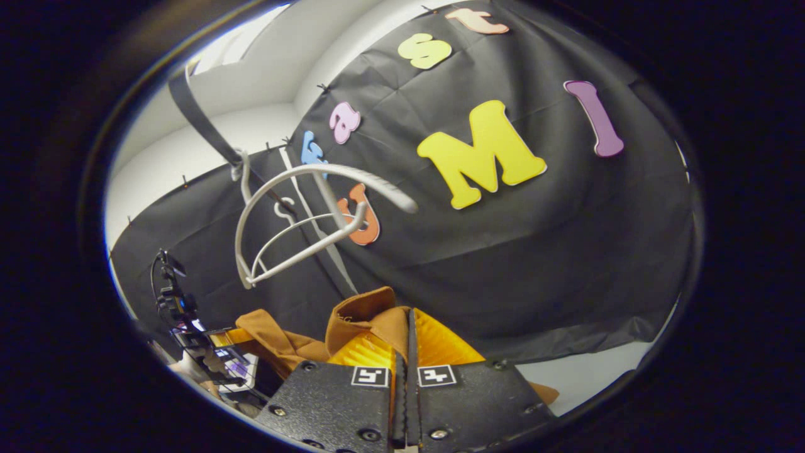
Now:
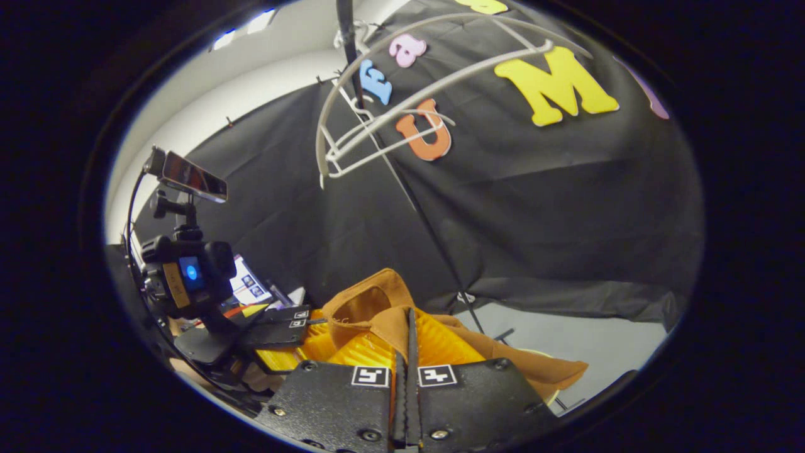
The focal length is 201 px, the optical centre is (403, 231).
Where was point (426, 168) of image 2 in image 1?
[361, 252]
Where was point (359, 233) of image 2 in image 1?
[303, 309]
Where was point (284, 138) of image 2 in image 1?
[235, 211]
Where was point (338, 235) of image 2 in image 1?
[284, 310]
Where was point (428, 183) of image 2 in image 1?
[364, 266]
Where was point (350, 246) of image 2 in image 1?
[296, 321]
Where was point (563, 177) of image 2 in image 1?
[487, 256]
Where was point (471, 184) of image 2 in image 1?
[400, 267]
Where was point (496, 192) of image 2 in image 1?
[424, 273]
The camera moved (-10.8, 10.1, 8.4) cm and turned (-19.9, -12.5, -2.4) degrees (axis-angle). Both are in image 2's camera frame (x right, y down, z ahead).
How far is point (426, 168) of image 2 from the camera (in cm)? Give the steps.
Same point in image 1: (361, 252)
Lens distortion: too large to triangulate
Estimated depth ≈ 91.1 cm
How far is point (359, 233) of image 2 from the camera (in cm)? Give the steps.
Same point in image 1: (303, 309)
Lens distortion: too large to triangulate
Estimated depth ≈ 113.5 cm
